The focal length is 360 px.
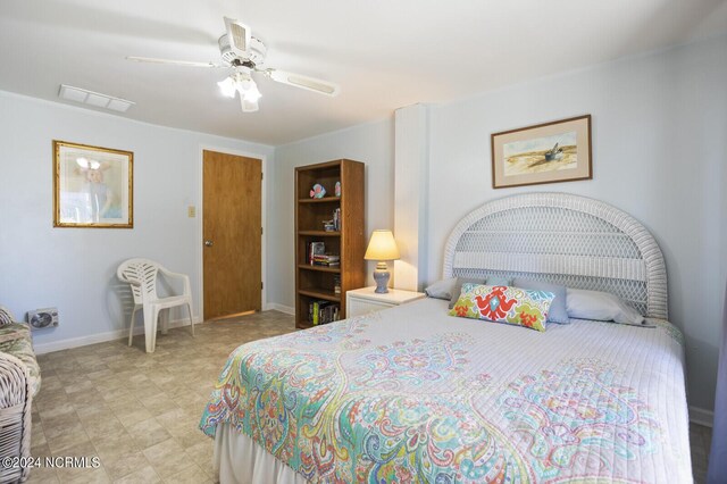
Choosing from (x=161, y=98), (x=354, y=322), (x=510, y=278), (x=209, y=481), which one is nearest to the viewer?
(x=209, y=481)

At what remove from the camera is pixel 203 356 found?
3.31 metres

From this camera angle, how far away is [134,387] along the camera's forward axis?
2658mm

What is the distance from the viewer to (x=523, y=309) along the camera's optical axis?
2.16 metres

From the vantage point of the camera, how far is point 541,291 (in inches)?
89.6

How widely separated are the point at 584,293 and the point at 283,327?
10.2 ft

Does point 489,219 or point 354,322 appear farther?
point 489,219

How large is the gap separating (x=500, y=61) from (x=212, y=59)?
6.42 ft

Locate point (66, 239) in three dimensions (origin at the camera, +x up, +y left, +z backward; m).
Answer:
(0.03, 2.84, -3.46)

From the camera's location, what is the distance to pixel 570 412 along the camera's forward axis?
3.62ft

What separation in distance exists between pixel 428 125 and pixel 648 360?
2533 millimetres

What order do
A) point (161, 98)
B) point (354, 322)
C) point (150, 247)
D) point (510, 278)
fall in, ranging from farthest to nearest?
point (150, 247), point (161, 98), point (510, 278), point (354, 322)

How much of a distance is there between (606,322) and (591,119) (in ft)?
4.57

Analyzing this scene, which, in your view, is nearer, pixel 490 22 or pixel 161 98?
pixel 490 22

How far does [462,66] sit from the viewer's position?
257 cm

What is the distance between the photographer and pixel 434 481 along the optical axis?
0.95m

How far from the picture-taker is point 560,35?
2.16 meters

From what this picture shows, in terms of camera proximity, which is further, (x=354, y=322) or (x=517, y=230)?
(x=517, y=230)

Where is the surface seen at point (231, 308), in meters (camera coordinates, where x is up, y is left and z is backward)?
(-0.87, 1.73, -4.75)

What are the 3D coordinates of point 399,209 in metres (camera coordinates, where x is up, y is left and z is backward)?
(0.31, -0.35, -3.52)

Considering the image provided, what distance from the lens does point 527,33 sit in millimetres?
2133

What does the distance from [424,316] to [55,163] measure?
11.9 feet

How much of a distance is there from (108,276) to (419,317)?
130 inches
